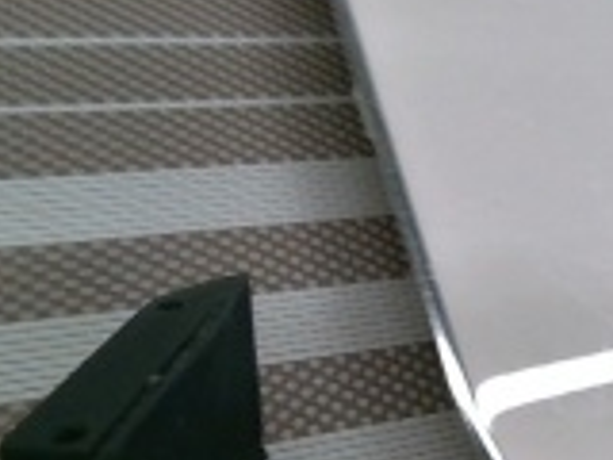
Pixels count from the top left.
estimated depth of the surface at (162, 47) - 5.9 inches
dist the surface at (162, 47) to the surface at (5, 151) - 1.2 inches
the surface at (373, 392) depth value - 4.9 inches
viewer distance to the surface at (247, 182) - 5.5 inches
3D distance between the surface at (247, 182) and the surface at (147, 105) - 0.8 inches
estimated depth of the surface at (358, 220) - 5.5 inches
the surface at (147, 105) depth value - 5.7 inches
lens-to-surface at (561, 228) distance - 5.6 inches
